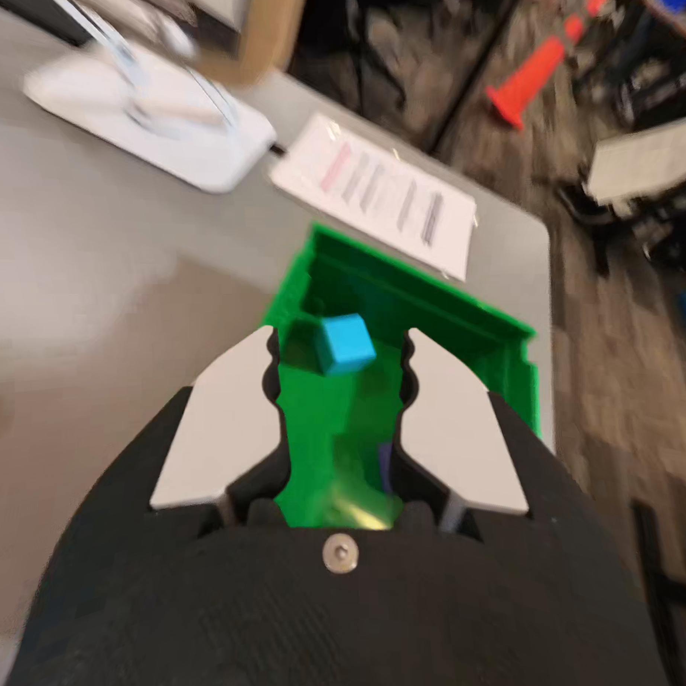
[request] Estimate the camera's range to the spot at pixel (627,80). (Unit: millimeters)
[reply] It's roughly 3169 mm from the lens.
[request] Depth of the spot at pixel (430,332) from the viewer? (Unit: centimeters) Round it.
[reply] 30 cm or so.
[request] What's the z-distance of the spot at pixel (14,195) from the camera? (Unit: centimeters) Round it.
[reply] Looks like 28 cm.
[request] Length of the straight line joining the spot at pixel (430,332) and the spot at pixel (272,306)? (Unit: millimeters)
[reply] Estimated: 169 mm.
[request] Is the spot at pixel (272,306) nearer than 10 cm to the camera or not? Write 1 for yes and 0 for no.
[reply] 0
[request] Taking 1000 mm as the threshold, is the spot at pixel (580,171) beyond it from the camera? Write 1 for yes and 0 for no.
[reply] 1
